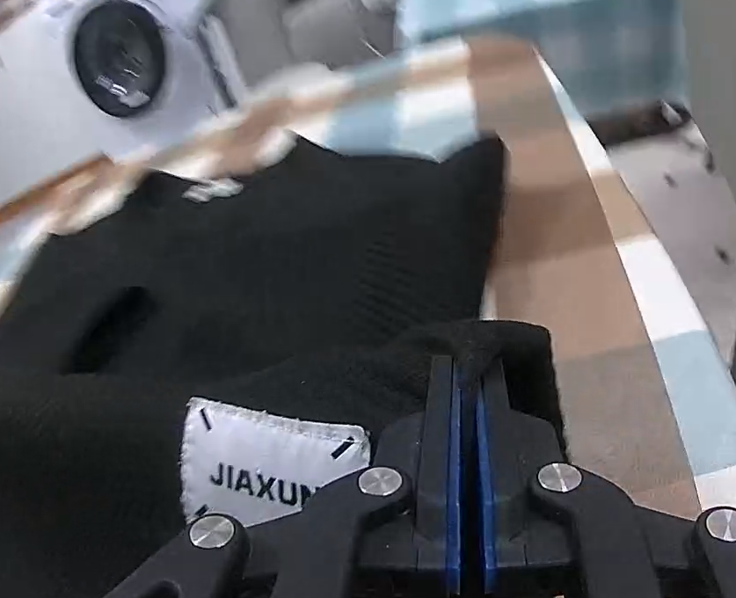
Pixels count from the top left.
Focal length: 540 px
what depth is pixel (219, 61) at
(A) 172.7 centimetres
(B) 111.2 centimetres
(A) 172.7 centimetres
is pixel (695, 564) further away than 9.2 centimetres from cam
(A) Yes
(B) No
(B) No
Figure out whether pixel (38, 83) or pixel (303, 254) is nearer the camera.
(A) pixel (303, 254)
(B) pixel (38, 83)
(A) pixel (303, 254)
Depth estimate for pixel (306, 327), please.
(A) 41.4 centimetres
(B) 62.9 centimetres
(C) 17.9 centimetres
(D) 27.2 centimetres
(D) 27.2 centimetres
